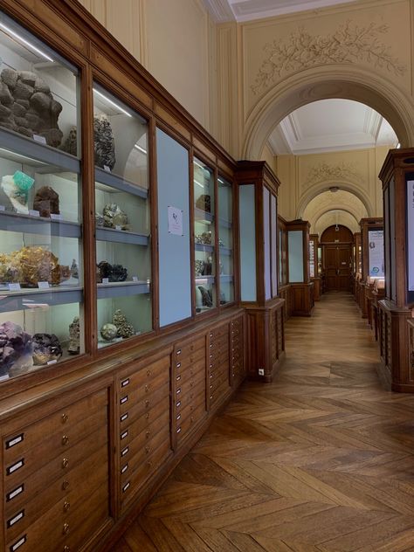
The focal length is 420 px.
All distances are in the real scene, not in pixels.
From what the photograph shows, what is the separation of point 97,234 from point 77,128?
59 cm

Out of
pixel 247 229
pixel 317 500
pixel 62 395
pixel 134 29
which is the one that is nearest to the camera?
pixel 62 395

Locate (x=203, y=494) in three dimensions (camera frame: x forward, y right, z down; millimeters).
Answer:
(2889, -27, 1496)

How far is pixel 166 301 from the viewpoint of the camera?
11.0ft

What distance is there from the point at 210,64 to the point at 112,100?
343 cm

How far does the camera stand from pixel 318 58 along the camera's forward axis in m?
5.68

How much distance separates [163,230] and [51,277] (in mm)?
1359

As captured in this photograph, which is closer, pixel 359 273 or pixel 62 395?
pixel 62 395

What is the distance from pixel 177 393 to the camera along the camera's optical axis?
3.28 meters

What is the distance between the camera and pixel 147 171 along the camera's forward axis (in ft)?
10.3

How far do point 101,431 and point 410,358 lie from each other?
4252 mm

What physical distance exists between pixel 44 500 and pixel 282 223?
35.5 ft

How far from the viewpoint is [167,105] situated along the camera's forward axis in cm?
337

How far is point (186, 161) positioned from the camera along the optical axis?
3875 mm

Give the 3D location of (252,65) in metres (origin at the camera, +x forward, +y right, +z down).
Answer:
(5.99, 0.65, -2.98)

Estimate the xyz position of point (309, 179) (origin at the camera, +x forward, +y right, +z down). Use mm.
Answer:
(12133, 2947, -2772)

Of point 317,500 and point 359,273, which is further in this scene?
point 359,273

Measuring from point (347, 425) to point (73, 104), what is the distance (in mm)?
3651

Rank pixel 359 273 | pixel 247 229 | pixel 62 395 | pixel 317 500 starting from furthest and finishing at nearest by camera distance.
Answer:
pixel 359 273, pixel 247 229, pixel 317 500, pixel 62 395

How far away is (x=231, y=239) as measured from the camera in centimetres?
572

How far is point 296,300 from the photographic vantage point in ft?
42.9

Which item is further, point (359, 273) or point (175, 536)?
point (359, 273)

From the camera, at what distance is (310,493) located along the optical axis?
114 inches
